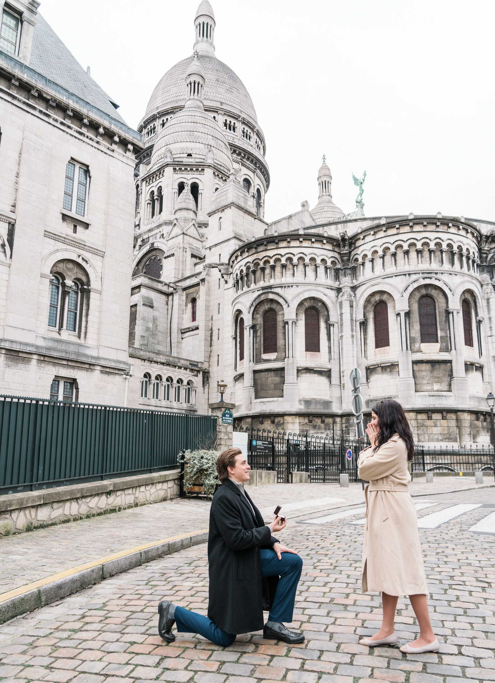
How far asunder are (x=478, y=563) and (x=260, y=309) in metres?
26.0

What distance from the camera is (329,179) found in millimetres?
61344

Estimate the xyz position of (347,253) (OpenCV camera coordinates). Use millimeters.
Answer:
(6206, -5419, 31844)

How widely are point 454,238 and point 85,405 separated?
81.8ft

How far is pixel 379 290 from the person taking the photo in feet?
97.6

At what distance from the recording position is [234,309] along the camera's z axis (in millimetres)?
33906

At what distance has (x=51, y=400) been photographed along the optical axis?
959 cm

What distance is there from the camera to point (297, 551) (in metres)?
7.43

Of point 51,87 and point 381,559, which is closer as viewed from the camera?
point 381,559

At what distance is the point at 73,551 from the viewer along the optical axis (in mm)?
6910

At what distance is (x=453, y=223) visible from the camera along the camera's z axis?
29109mm

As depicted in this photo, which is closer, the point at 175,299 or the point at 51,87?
the point at 51,87

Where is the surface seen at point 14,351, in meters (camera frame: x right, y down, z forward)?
(-8.21, 0.34, 18.14)

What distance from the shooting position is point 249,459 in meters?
19.4

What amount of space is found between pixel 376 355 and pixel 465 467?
7.59 metres

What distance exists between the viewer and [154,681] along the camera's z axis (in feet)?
11.2

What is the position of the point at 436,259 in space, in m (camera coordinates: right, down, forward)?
(10.61, -4.60, 28.84)

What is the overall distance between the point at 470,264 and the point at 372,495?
29005 millimetres

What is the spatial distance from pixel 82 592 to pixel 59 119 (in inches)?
791

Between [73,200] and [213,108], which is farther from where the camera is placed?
[213,108]

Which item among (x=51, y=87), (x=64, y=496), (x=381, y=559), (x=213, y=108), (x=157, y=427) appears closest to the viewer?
(x=381, y=559)

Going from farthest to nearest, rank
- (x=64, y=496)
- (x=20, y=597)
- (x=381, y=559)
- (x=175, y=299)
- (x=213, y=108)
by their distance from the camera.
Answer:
(x=213, y=108), (x=175, y=299), (x=64, y=496), (x=20, y=597), (x=381, y=559)

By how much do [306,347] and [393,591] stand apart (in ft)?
89.1
